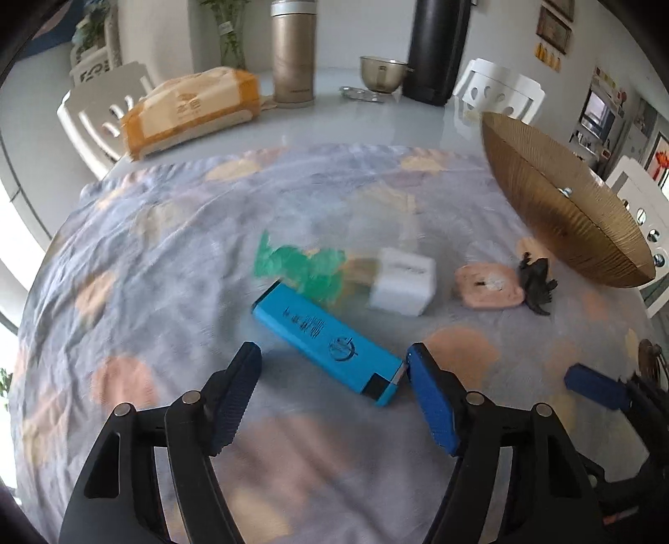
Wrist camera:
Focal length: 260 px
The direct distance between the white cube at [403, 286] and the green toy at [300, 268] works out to 5.1cm.
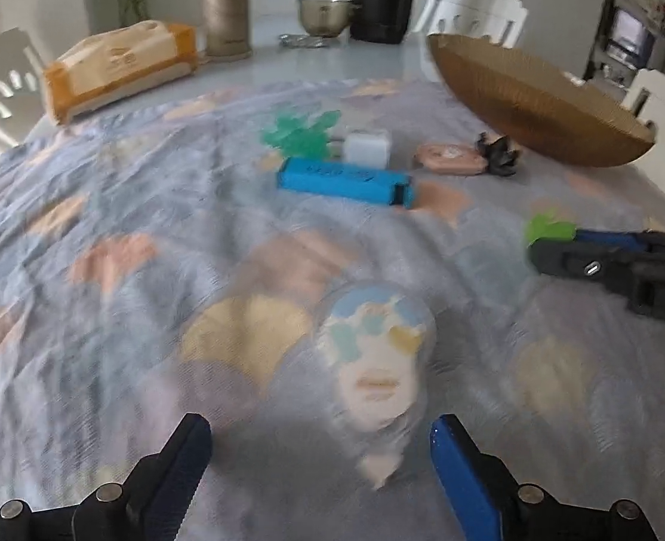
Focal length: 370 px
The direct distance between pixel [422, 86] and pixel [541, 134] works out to 18.3cm.
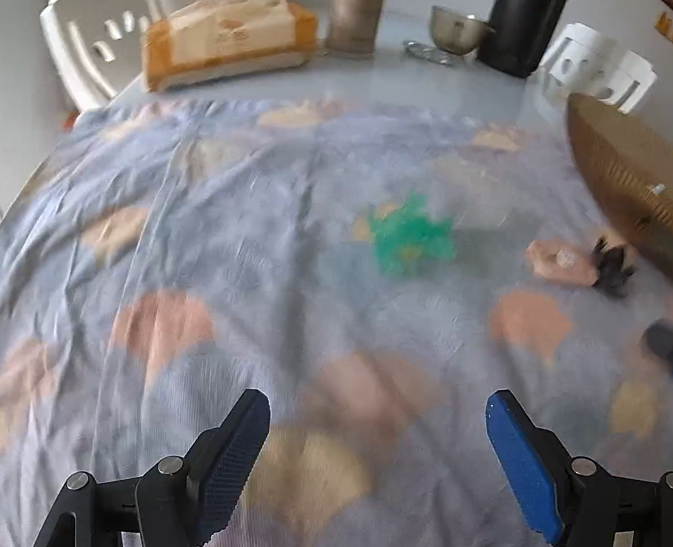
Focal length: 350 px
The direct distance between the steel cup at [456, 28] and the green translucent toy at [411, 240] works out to 51.5cm.
